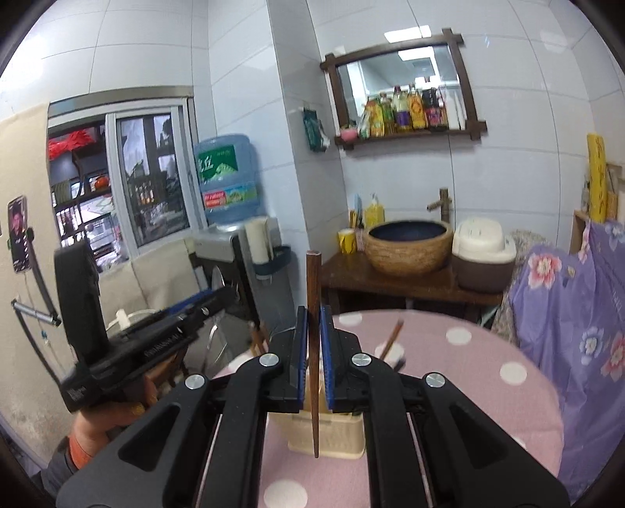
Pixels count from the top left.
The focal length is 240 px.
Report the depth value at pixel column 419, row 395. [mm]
Approximately 62mm
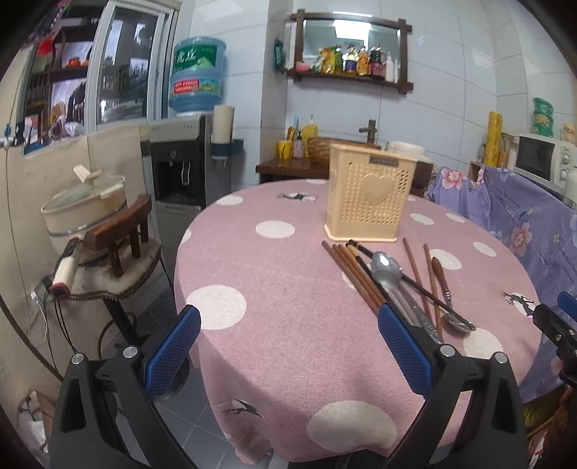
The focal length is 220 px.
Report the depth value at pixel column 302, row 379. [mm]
Approximately 156mm
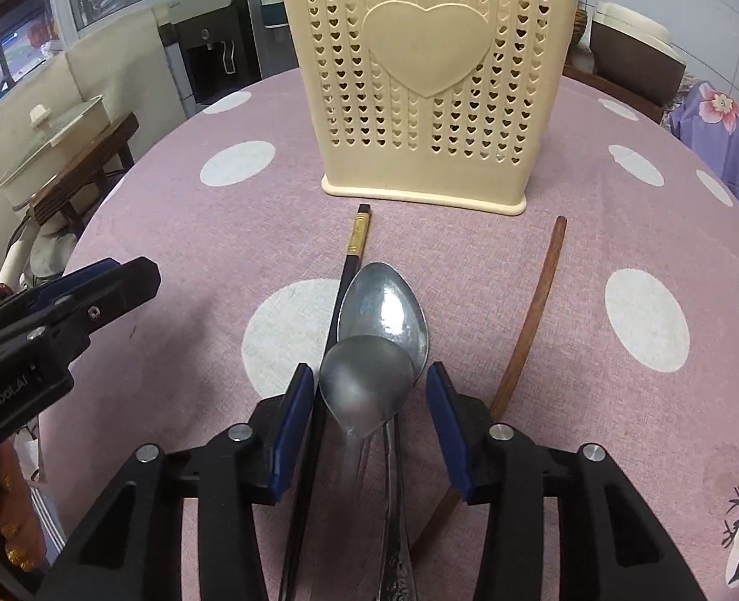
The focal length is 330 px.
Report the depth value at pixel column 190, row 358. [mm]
Approximately 141mm
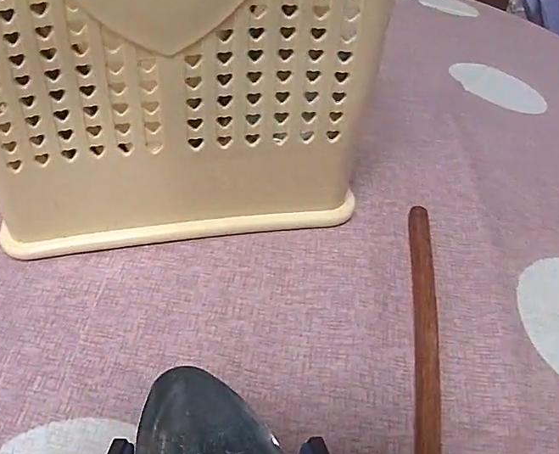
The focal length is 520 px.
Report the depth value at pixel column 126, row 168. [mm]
Approximately 160mm
